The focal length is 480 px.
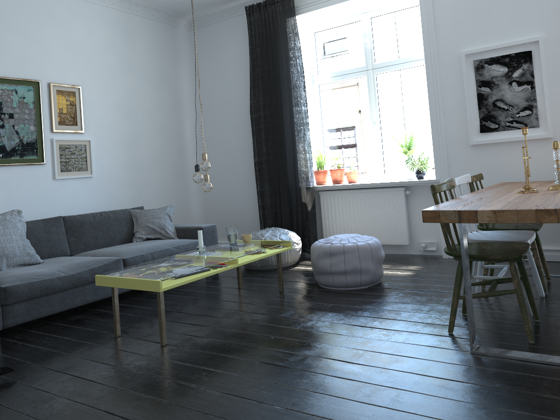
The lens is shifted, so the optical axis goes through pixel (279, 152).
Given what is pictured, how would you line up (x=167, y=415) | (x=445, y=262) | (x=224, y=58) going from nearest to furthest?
(x=167, y=415), (x=445, y=262), (x=224, y=58)

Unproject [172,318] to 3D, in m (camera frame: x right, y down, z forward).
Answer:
(-0.75, 1.16, 3.37)

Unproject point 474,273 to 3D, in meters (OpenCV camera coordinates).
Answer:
(1.61, 1.00, 3.99)

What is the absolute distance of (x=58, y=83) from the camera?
4851 mm

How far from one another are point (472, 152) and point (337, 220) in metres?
1.62

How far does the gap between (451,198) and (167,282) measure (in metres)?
1.81

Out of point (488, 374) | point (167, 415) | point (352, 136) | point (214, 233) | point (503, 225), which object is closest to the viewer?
point (167, 415)

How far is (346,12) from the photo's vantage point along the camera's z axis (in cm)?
560

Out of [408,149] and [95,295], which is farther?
[408,149]

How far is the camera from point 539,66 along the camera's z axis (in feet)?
13.9

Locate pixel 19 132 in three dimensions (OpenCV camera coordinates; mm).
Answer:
(-2433, -187, 4507)

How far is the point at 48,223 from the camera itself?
427 cm

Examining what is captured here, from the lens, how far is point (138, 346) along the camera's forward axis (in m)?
2.85

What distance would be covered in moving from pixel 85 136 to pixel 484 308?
4.08 metres

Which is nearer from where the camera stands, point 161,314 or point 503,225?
point 161,314

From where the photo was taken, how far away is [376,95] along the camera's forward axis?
5589 millimetres

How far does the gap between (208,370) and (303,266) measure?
8.16 ft

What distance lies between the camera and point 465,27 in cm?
458

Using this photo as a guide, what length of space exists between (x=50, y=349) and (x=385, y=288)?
2.36m

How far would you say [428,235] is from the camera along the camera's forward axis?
4.91m

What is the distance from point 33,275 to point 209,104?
345cm

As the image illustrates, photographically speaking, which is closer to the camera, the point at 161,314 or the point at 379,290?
the point at 161,314

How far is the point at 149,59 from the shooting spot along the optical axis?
590 cm
